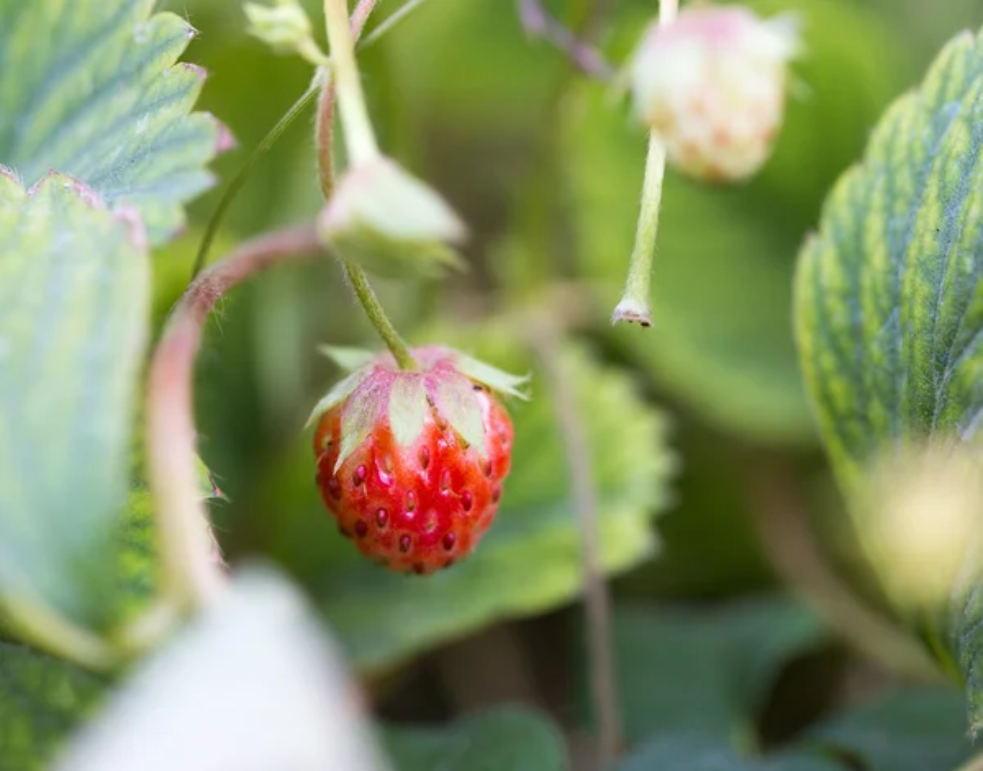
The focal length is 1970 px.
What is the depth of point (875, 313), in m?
0.134
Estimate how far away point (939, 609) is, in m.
0.133
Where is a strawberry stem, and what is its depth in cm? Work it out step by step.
Position in the image: (179, 419)
Opposite edges: (166, 596), (241, 246)
Span in the image = √((241 - 166)² + (596 - 246)²) = 358 px
Real span ≈ 1.8 cm
Depth = focal length · real span / span in the image = 1970 · 1.8 / 358 = 9.9 cm
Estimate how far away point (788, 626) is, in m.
0.179
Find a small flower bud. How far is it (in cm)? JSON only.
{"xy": [390, 221], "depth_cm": 10.2}
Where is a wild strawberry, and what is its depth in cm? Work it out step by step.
Position in the image: (415, 457)
Opposite edges: (392, 568), (438, 347)
Span in the image = √((438 - 392)² + (568 - 347)²) = 226 px
Real span ≈ 1.5 cm
Depth = focal length · real span / span in the image = 1970 · 1.5 / 226 = 13.1 cm
